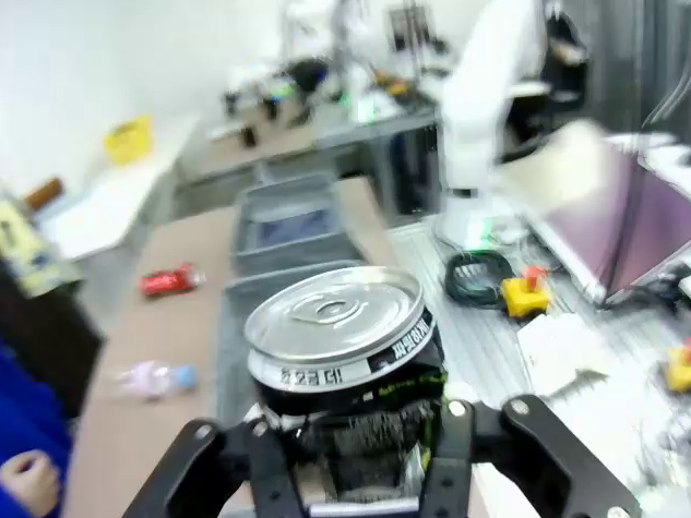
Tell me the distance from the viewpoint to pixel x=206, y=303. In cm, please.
That's 72.6 cm.
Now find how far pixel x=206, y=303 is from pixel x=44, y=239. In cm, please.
It comes to 62.4 cm.
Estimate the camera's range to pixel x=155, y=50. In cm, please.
246.0 cm, roughly.
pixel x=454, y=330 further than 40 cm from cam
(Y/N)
Y
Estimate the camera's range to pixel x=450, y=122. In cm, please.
Somewhere near 73.9 cm.
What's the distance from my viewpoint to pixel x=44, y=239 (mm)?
Roughly 890 mm from the viewpoint.
